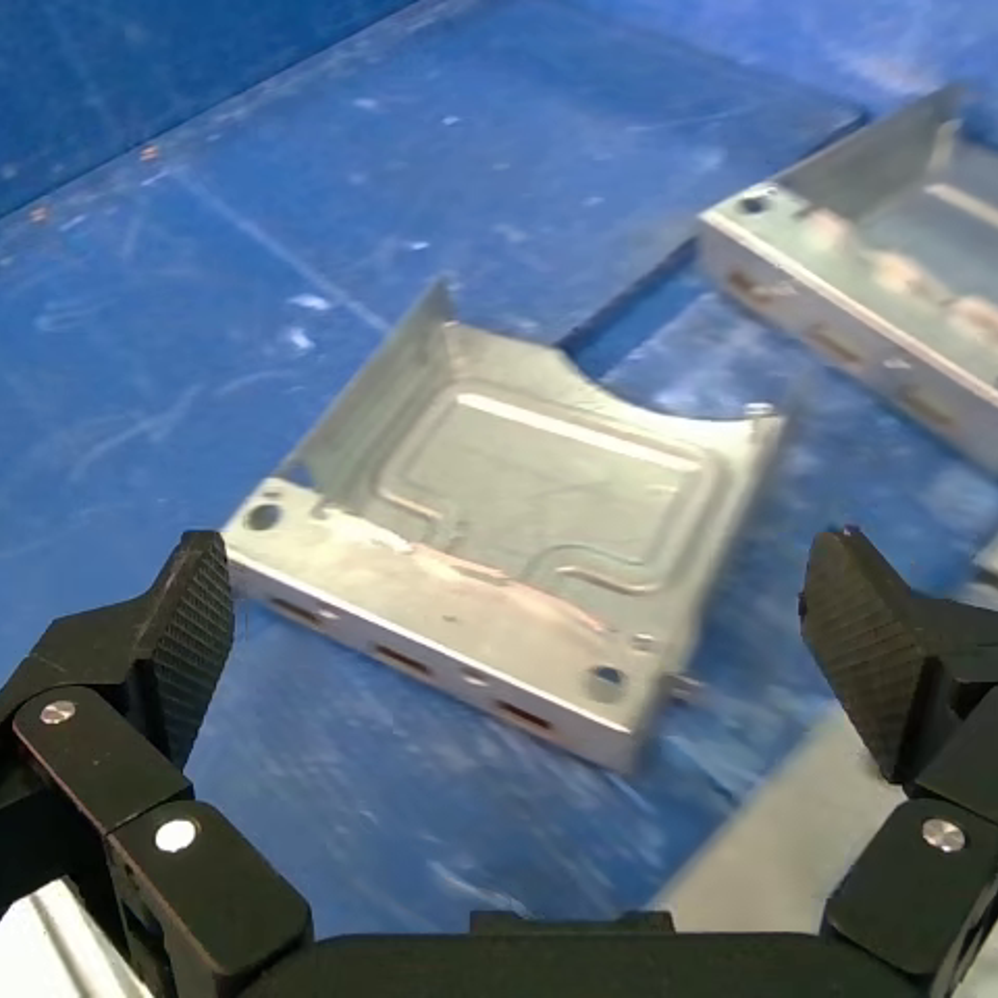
> Exceeds 4.7cm in width: the accessories? (Y/N)
Y
